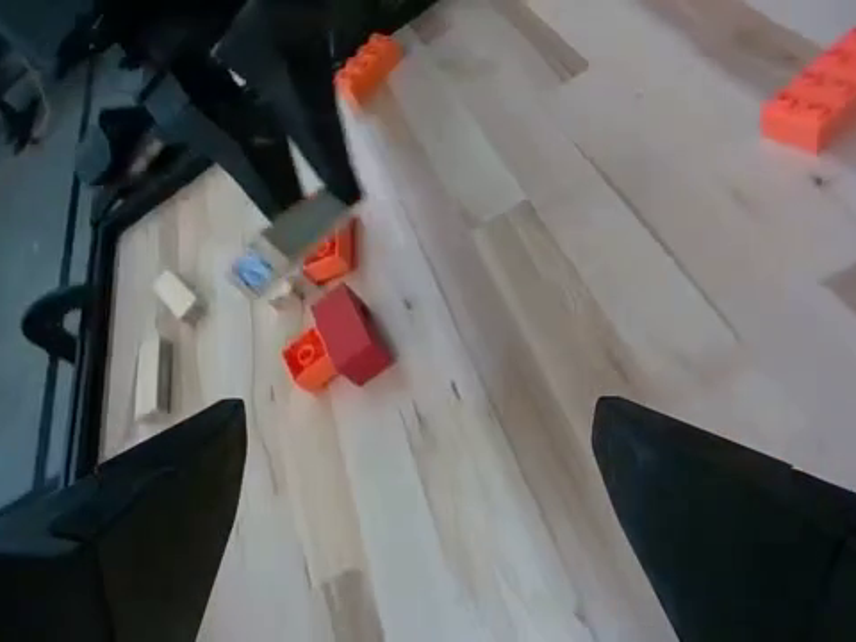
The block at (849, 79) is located 32.2 cm from the end effector's fingertips.
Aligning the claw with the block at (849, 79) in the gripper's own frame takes 23.0 cm right and 7.4 cm up.
